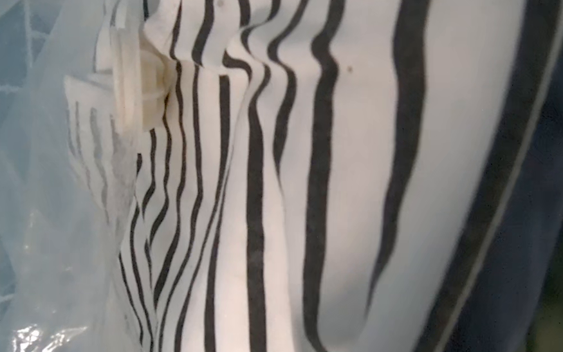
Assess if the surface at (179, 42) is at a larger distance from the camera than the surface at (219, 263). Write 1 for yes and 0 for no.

1

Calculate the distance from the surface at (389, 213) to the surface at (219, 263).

Estimated: 61 mm.

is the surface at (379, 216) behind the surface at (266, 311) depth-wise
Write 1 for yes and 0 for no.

0

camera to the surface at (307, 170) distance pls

98 mm, roughly.

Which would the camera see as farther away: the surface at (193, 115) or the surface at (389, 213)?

I'd go with the surface at (193, 115).

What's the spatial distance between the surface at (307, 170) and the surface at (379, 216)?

It's about 21 mm.

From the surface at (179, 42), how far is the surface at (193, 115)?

approx 30 mm

